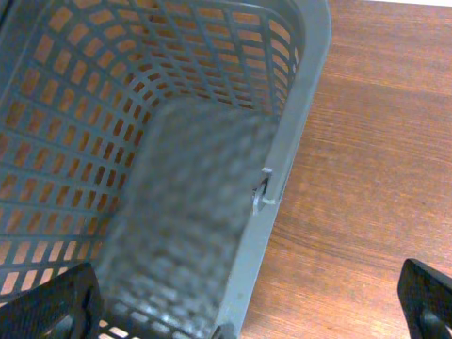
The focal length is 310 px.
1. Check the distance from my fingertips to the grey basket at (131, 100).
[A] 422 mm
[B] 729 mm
A
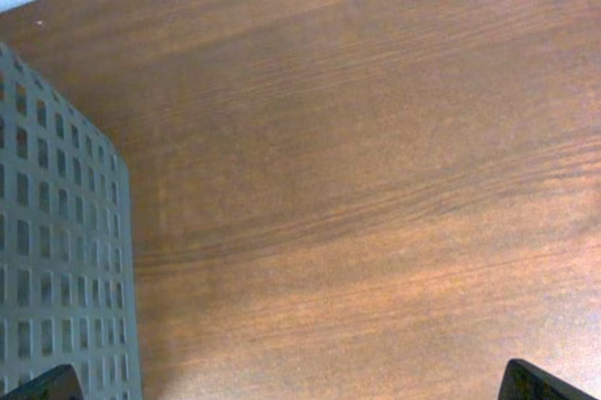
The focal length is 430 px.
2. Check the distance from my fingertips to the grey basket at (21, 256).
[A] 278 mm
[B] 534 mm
A
